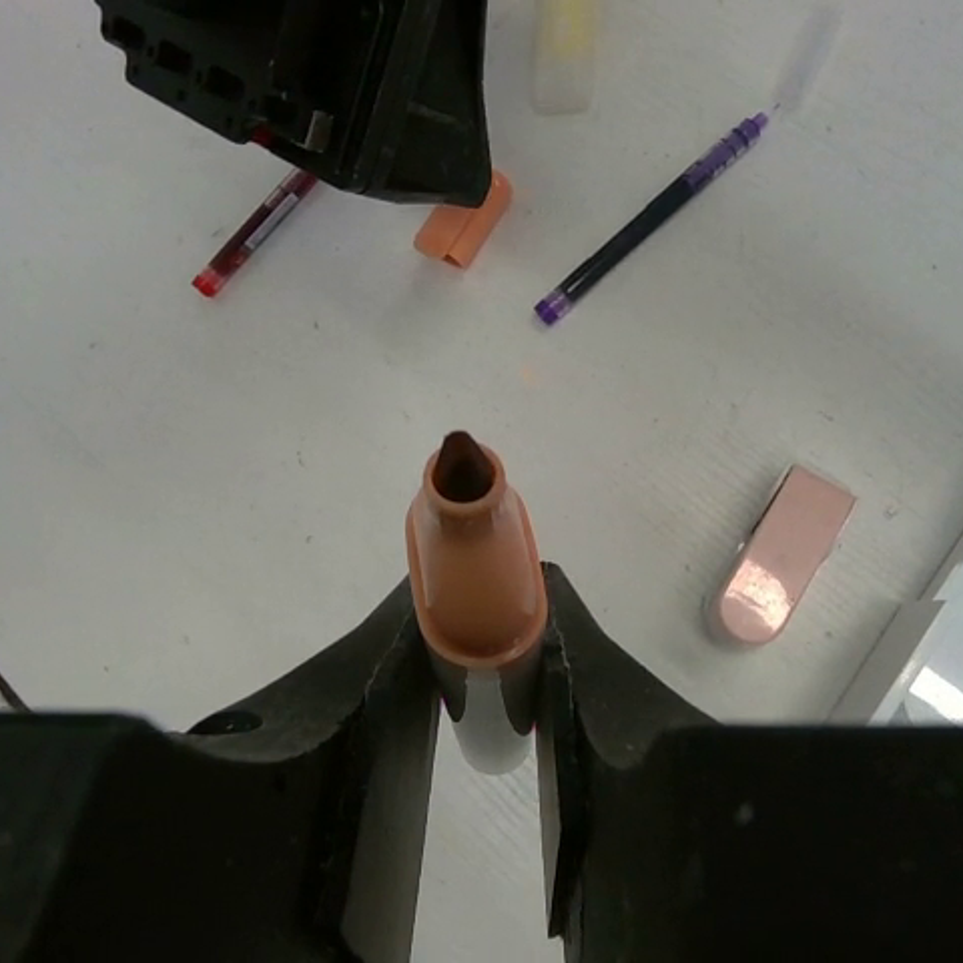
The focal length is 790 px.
The physical width of the pink highlighter at pixel column 789, row 546 comes out to 2.2 centimetres.
Straight-line distance, the pink highlighter at pixel column 789, row 546 to the orange cap at pixel column 454, row 231: 17.2 centimetres.
Judging from the image, the pink highlighter at pixel column 789, row 546 is about 6.2 centimetres long.
From the viewpoint of this photo, the pink highlighter at pixel column 789, row 546 is 24.6 centimetres away.
The distance between the camera and the orange cap at pixel column 454, row 231 comes out to 30.5 centimetres.
